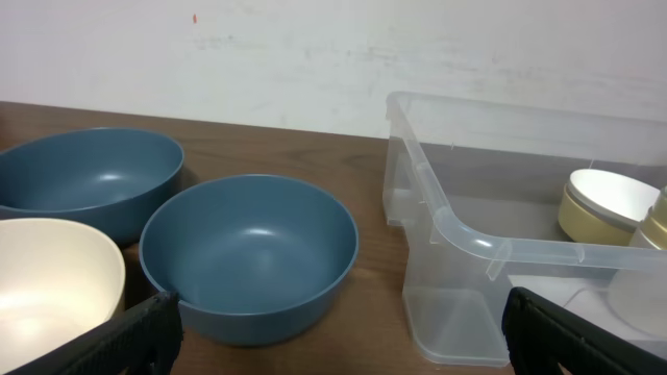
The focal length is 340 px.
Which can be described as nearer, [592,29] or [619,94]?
[592,29]

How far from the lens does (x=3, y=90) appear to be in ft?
1.869

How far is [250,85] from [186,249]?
1.140 ft

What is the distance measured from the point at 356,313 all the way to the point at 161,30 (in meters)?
0.513

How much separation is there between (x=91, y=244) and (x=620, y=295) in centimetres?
35.6

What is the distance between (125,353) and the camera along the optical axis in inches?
2.82

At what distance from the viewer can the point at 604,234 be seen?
1.159ft

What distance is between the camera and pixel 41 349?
0.234m

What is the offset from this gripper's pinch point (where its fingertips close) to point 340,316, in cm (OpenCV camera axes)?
(0.4, 7.5, 19.3)

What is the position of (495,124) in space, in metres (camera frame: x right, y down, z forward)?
(0.195, -0.079, 0.414)

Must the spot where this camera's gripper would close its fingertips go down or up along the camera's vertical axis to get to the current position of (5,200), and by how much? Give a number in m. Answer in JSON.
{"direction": "up", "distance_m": 0.023}

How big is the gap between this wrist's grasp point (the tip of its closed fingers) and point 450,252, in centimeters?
12.0

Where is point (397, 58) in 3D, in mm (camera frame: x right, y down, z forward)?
(98, -209, 543)

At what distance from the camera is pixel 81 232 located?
250 millimetres

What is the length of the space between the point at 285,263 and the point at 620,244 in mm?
349

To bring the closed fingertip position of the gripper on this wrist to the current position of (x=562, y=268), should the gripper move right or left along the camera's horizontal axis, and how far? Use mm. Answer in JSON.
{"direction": "right", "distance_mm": 127}

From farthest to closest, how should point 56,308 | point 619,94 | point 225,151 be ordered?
1. point 619,94
2. point 225,151
3. point 56,308

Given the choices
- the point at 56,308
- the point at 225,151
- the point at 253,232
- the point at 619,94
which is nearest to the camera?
the point at 56,308

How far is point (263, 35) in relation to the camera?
526 mm

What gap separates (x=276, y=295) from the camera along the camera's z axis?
298 mm

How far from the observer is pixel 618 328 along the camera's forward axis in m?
0.221

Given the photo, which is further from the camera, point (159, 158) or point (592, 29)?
point (592, 29)

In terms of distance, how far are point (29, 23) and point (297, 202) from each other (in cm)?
53.8

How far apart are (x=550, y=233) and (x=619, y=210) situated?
0.075m

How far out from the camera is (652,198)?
1.256 feet

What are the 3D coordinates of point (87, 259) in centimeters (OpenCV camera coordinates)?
(-18.8, 5.4, 25.2)

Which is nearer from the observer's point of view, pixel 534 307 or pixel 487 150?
pixel 534 307
